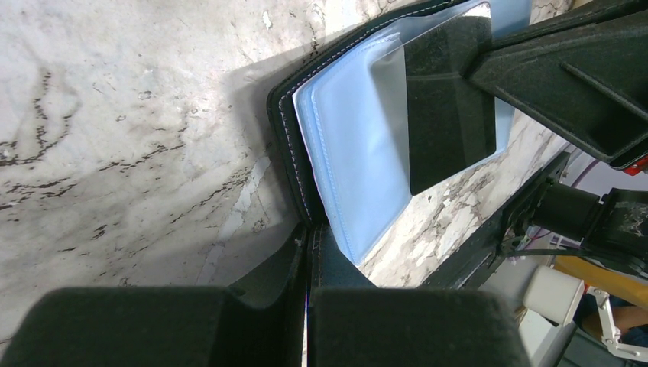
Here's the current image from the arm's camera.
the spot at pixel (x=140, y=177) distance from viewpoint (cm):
10
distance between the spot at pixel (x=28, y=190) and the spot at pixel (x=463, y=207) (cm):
28
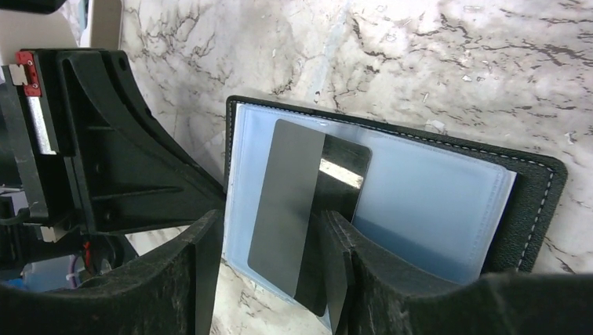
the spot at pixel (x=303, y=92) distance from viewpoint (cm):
18
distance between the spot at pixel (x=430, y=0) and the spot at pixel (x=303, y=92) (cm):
7
